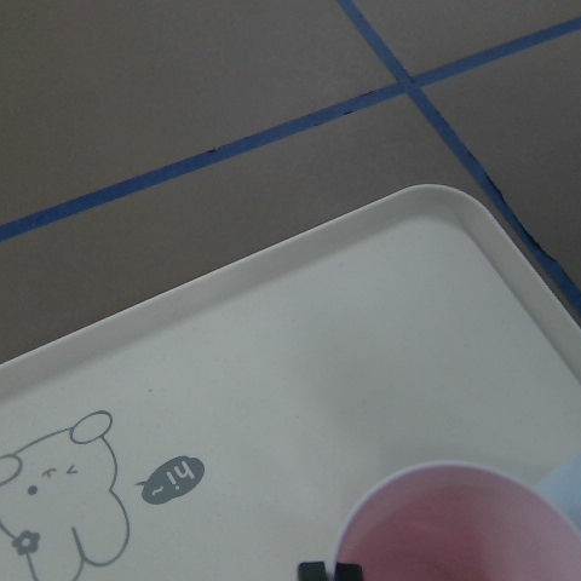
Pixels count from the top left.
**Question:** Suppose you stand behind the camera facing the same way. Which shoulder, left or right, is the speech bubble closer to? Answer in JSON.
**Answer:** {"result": "left"}

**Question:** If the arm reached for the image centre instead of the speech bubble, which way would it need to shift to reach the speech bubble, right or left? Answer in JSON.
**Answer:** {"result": "left"}

